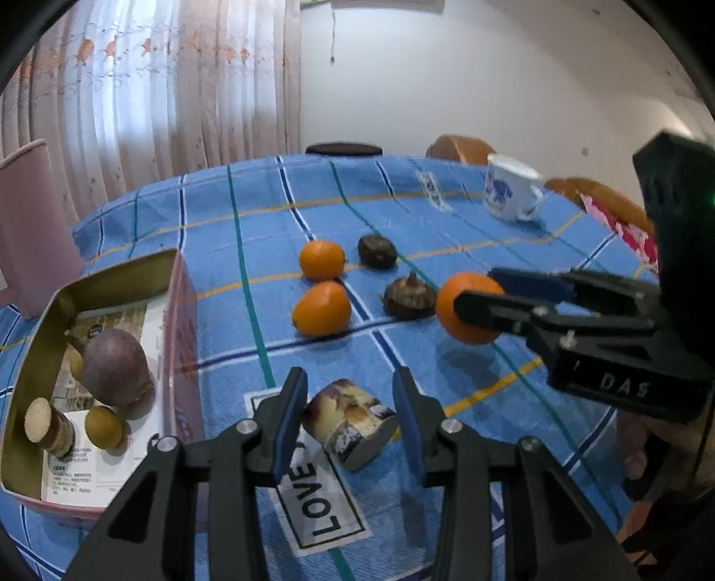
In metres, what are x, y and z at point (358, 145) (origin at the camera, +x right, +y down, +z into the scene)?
(0.072, -1.328, 1.989)

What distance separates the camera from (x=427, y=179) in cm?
41.3

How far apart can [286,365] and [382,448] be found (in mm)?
80

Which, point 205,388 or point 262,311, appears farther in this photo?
point 262,311

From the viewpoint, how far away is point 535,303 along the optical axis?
10.4 centimetres

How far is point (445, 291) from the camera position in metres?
0.154

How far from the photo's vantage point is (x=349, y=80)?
1.821 metres

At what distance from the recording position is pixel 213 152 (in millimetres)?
1169

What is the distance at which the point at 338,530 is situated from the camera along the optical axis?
93mm

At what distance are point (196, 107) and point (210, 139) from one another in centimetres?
21.5

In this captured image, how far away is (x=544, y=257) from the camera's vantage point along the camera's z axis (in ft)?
0.994

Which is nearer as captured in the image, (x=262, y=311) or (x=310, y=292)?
(x=310, y=292)

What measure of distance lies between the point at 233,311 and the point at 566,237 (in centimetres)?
49.3

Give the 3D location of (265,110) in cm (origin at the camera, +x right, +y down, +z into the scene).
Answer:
(-61.7, -142.9, 156.0)

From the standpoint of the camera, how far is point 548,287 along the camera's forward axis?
5.31 inches

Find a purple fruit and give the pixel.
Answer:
[114, 364]

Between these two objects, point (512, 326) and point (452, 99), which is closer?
point (512, 326)

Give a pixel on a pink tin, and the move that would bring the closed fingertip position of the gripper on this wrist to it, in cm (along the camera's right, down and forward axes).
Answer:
(179, 322), offset (-10.6, -2.4, 1.7)

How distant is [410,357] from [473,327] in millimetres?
51
